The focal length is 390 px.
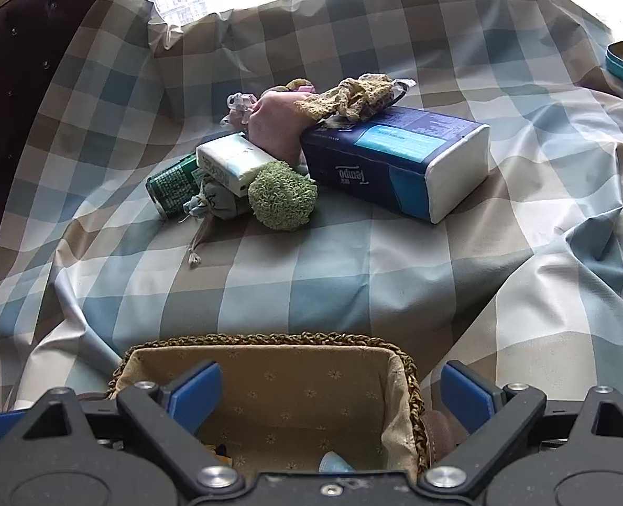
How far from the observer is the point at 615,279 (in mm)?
225

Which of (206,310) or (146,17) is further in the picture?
(146,17)

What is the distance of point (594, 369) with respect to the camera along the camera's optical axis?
16.7 cm

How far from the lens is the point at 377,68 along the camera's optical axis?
614mm

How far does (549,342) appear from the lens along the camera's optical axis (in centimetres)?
19.0

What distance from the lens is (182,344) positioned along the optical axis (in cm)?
29.2

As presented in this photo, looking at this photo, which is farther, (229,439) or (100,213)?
(100,213)

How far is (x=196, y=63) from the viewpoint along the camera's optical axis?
0.662m

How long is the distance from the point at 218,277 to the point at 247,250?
1.51 inches

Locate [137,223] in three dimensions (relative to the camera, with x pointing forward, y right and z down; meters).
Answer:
(0.476, -0.228, -0.039)

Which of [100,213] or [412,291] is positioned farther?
[100,213]

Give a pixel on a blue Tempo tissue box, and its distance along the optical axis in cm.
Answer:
(397,165), 30.2 cm

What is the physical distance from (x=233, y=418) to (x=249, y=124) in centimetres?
29.6

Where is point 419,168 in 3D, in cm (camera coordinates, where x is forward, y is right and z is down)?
(28.5, 8.2, -6.5)

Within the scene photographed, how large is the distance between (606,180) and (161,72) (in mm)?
740

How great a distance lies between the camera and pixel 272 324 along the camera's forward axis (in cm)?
30.2

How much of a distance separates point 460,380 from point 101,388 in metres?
0.335

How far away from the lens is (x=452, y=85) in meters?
0.552
